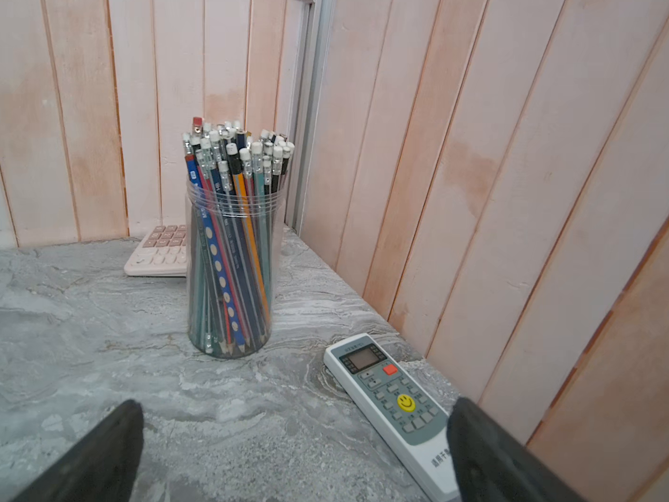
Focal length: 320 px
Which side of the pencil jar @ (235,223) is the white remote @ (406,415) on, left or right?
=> right
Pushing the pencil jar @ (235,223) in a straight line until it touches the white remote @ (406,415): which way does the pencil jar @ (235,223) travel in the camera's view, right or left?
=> right
